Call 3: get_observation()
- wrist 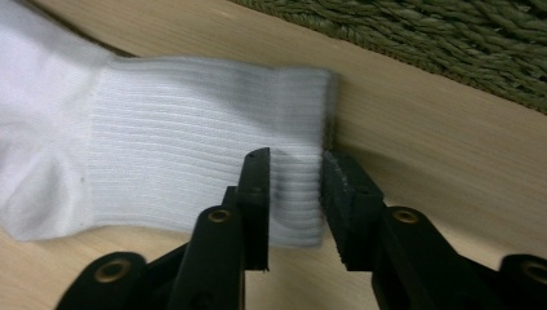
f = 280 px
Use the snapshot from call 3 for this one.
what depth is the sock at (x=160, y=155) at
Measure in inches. Approximately 4.3 in
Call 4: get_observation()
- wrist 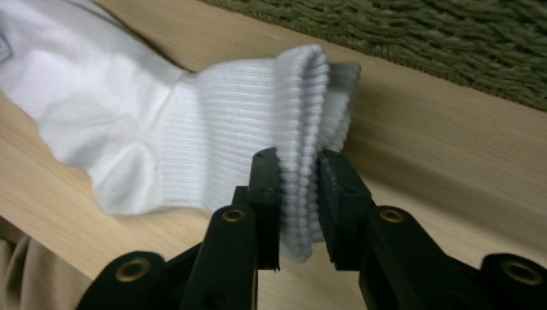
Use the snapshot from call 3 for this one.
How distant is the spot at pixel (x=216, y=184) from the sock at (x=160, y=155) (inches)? Approximately 1.0 in
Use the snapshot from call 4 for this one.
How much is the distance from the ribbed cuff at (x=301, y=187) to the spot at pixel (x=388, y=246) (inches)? Approximately 1.5 in
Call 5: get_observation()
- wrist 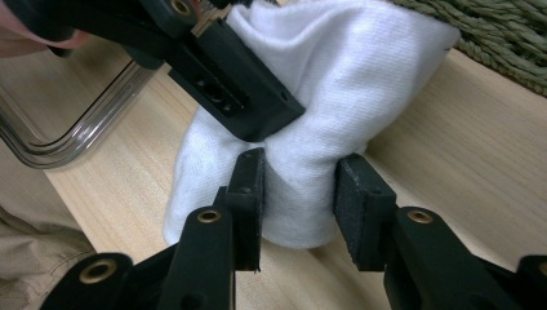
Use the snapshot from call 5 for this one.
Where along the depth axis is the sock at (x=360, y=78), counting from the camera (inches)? Approximately 2.8 in
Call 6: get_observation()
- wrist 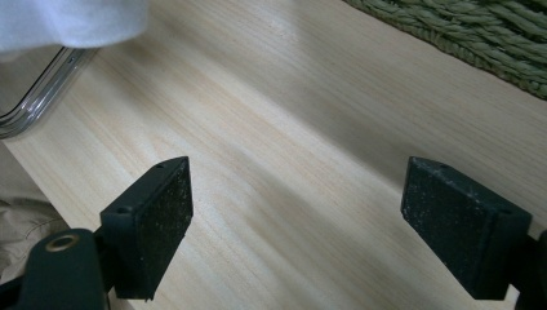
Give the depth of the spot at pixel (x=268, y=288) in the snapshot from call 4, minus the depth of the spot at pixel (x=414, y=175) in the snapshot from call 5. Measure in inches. 1.2 in
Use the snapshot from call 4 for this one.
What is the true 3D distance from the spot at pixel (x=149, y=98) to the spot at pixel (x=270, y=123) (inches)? Approximately 3.0 in
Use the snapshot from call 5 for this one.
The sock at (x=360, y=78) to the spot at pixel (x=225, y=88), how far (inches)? Approximately 1.4 in
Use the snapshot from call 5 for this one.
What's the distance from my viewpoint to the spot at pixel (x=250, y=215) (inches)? Approximately 2.5 in
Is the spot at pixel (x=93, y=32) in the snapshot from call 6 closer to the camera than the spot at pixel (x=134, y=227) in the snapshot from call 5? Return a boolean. True
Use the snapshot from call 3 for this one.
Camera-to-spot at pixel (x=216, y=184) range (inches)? Approximately 4.2 in
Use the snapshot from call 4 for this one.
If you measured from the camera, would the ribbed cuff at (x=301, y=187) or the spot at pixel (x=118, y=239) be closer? The ribbed cuff at (x=301, y=187)
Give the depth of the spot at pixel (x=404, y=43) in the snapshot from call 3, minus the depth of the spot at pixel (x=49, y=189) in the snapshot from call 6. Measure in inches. -1.7 in
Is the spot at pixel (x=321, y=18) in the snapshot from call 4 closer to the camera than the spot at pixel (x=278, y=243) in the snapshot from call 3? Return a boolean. False
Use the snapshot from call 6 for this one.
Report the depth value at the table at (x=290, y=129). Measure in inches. Approximately 5.1 in
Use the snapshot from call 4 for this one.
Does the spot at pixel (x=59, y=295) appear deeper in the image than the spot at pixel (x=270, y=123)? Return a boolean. True
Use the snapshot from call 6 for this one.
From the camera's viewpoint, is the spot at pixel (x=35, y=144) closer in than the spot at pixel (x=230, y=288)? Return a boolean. False
